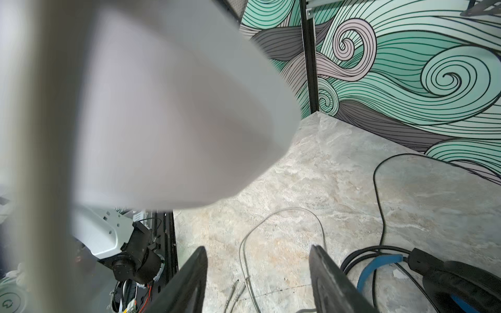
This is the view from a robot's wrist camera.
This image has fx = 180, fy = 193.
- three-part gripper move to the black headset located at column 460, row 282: right by 27 cm; down by 16 cm; forward by 7 cm
